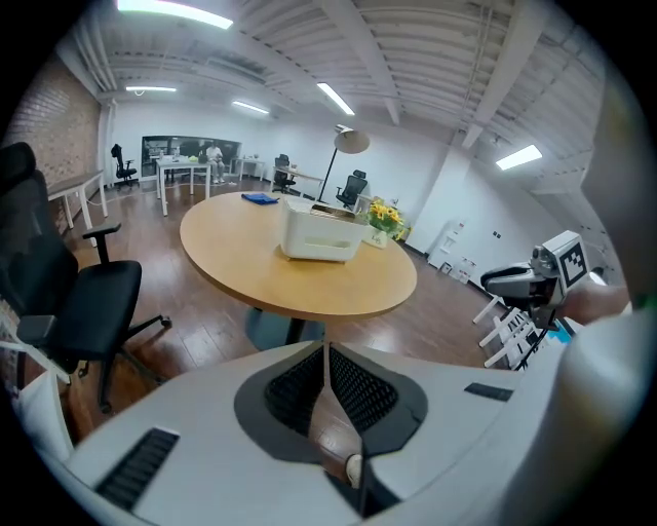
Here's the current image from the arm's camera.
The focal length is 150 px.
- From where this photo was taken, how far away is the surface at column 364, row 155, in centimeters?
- Approx. 337.2 cm.
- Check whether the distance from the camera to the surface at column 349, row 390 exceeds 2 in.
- Yes.
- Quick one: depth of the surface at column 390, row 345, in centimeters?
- Approx. 104.5 cm.
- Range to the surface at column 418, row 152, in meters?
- Approx. 2.859 m.
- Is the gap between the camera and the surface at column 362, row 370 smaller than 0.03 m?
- No.
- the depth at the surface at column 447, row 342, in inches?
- Approx. 47.3 in.
